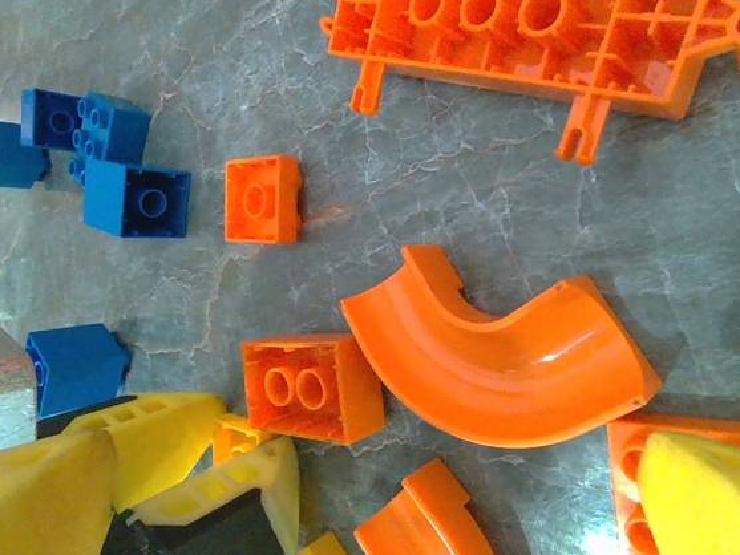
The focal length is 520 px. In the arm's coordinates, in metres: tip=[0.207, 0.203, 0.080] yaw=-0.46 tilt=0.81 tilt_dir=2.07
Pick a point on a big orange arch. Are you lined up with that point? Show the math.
Big orange arch: pixel (492, 360)
Where the gripper would land if lowered straight down: (509, 394)
Gap right in the picture ≈ -0.006 m
Gap up in the picture ≈ 0.008 m
Picture right, in the arm's axes = (cos(yaw), sin(yaw)) = (cos(-0.46), sin(-0.46)) = (0.896, -0.444)
Picture up, in the arm's axes = (-sin(yaw), cos(yaw)) = (0.444, 0.896)
Move = gap right × picture right + gap up × picture up = -0.006 × (0.896, -0.444) + 0.008 × (0.444, 0.896) = (-0.002, 0.010) m
Target = tip + move = (0.207, 0.203) + (-0.002, 0.010) = (0.205, 0.213) m
Distance to move = √((-0.002)² + 0.010²) = 0.010 m
Lined up (within 0.02 m)? 0.010 < 0.02, so yes
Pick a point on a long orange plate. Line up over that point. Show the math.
Long orange plate: pixel (532, 27)
Where the gripper would land if lowered straight down: (509, 394)
Gap right in the picture ≈ 0.009 m
Gap up in the picture ≈ 0.088 m
Picture right, in the arm's axes = (cos(yaw), sin(yaw)) = (cos(-0.46), sin(-0.46)) = (0.896, -0.444)
Picture up, in the arm's axes = (-sin(yaw), cos(yaw)) = (0.444, 0.896)
Move = gap right × picture right + gap up × picture up = 0.009 × (0.896, -0.444) + 0.088 × (0.444, 0.896) = (0.047, 0.075) m
Target = tip + move = (0.207, 0.203) + (0.047, 0.075) = (0.254, 0.278) m
Distance to move = √(0.047² + 0.075²) = 0.089 m
Lined up before the move (within 0.02 m)? 0.089 ≥ 0.02, so no
